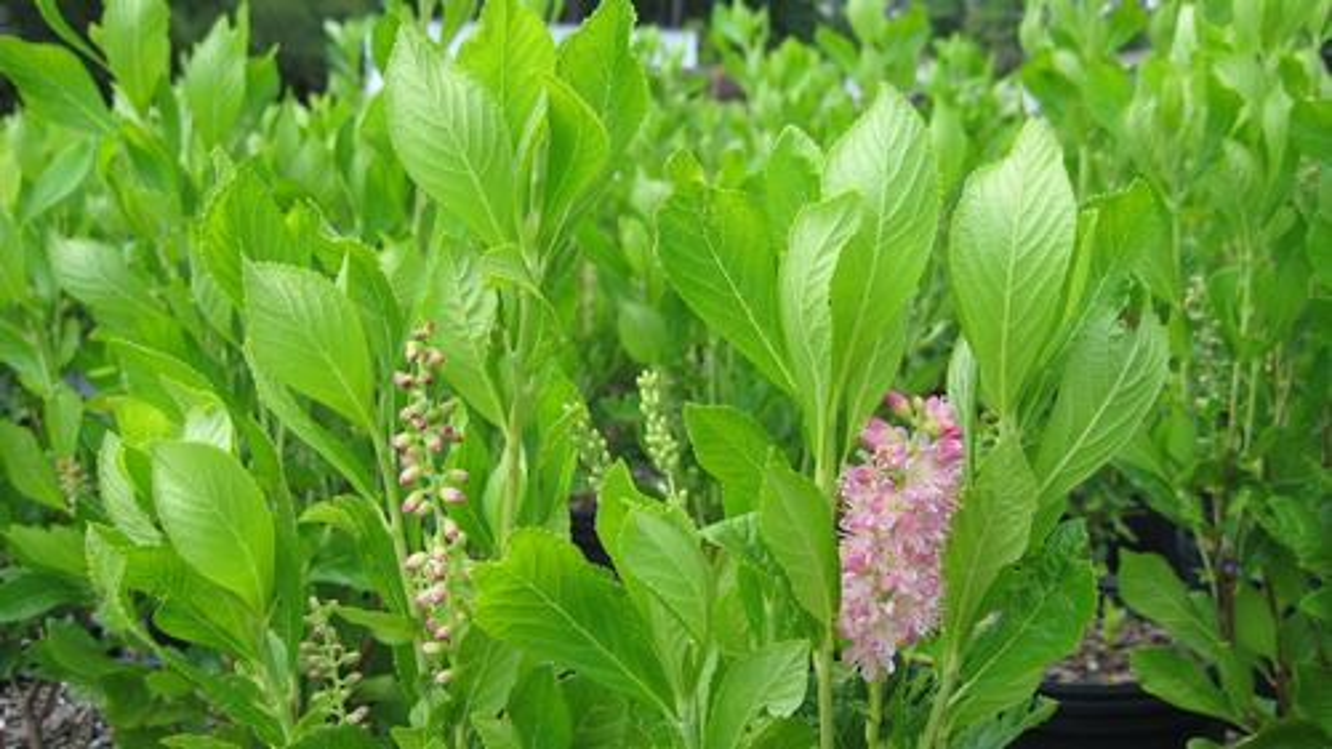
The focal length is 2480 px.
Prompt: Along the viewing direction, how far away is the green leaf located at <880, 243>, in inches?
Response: 25.1

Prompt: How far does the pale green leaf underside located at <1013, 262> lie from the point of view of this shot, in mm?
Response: 635

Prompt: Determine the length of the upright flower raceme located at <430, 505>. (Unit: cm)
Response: 9.9

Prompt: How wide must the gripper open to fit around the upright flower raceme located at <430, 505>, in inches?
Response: 0.7

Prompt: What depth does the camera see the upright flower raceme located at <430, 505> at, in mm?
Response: 690

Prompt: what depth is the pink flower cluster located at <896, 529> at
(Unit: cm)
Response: 65.2

